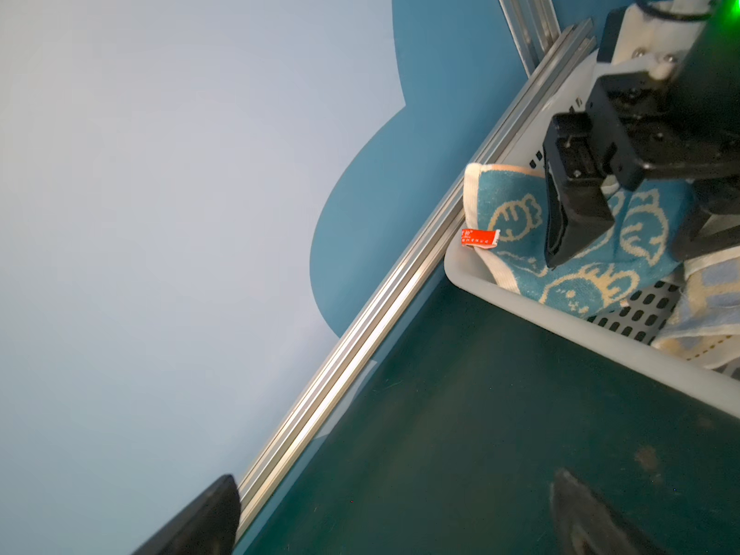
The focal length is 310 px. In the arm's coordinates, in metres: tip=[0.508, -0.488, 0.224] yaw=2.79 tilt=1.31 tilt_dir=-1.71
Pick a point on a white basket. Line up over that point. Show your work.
White basket: at (735, 386)
Where the gripper would land: (575, 547)
Offset right in the picture ≈ 0.107 m
Offset up in the picture ≈ 0.036 m
Picture right, in the arm's axes = (cos(yaw), sin(yaw)) = (cos(2.79), sin(2.79)) = (-0.939, 0.344)
Picture up, in the arm's axes = (-sin(yaw), cos(yaw)) = (-0.344, -0.939)
Move = offset right · picture right + offset up · picture up = 0.107 · (-0.939, 0.344) + 0.036 · (-0.344, -0.939) = (-0.113, 0.003) m
Target = tip + move = (0.508, -0.488) + (-0.113, 0.003) = (0.395, -0.485) m
Length of the move = √((-0.113)² + 0.003²) = 0.113 m
Already lined up (within 0.02 m)? 0.113 ≥ 0.02, so no
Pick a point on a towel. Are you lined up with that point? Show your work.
Towel: at (624, 262)
Where the gripper would land: (575, 547)
Offset right in the picture ≈ 0.108 m
Offset up in the picture ≈ 0.140 m
Picture right, in the arm's axes = (cos(yaw), sin(yaw)) = (cos(2.79), sin(2.79)) = (-0.939, 0.344)
Picture up, in the arm's axes = (-sin(yaw), cos(yaw)) = (-0.344, -0.939)
Move = offset right · picture right + offset up · picture up = 0.108 · (-0.939, 0.344) + 0.140 · (-0.344, -0.939) = (-0.150, -0.094) m
Target = tip + move = (0.508, -0.488) + (-0.150, -0.094) = (0.358, -0.582) m
Length of the move = √((-0.150)² + (-0.094)²) = 0.177 m
Lined up (within 0.02 m)? 0.177 ≥ 0.02, so no
